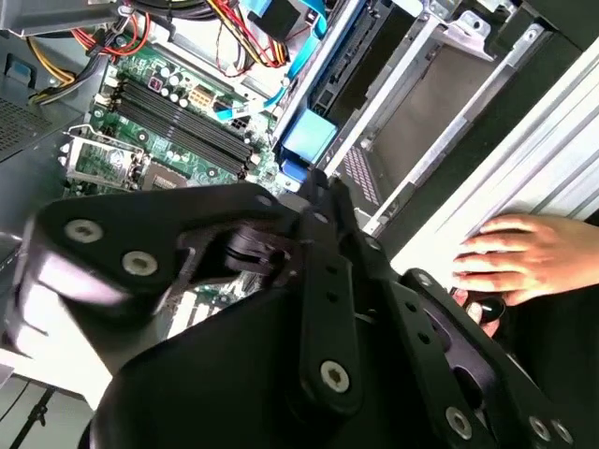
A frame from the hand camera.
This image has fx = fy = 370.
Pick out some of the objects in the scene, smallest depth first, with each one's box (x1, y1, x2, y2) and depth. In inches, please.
- green computer motherboard: [77, 46, 284, 196]; 12.9 in
- black RAM module: [117, 80, 253, 163]; 14.1 in

